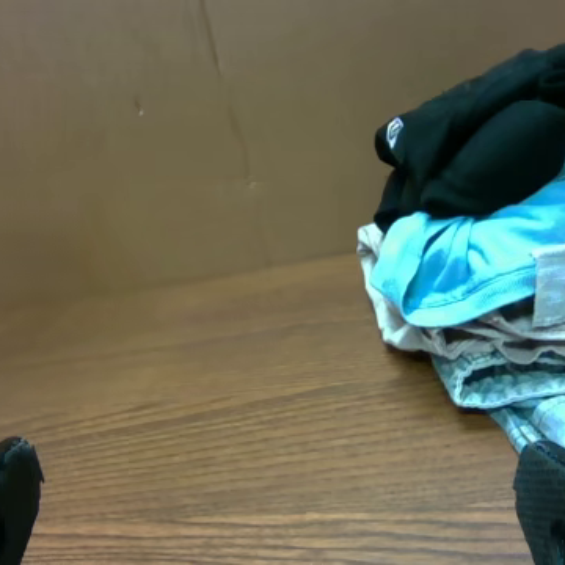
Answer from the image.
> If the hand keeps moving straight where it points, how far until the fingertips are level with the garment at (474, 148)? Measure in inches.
9 in
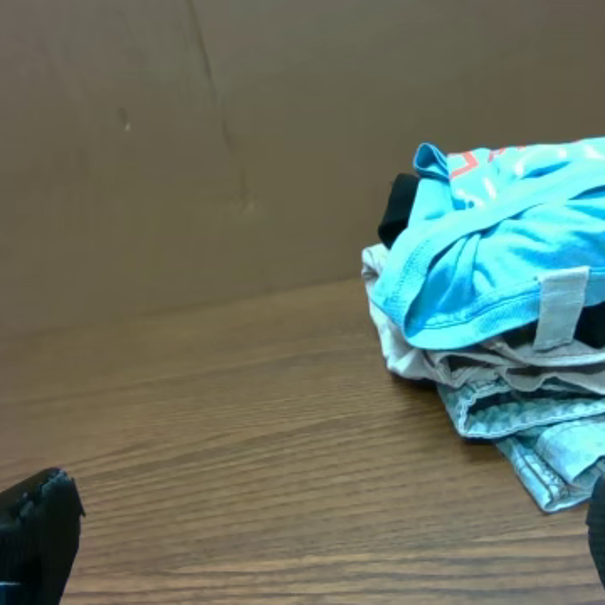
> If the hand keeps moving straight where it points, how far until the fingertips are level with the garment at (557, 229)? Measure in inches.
9 in
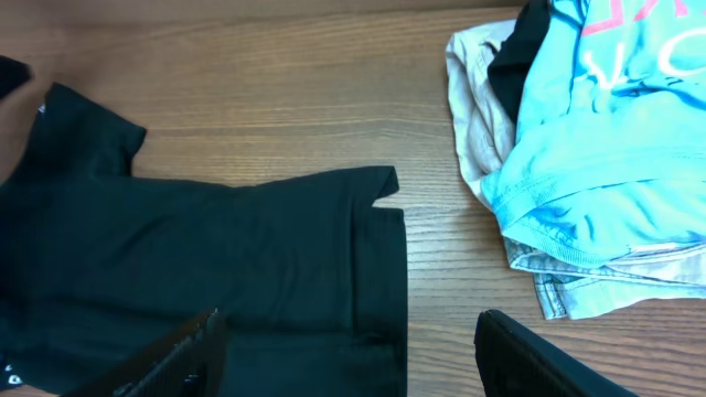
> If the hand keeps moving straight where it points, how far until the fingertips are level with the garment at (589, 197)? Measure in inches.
6 in
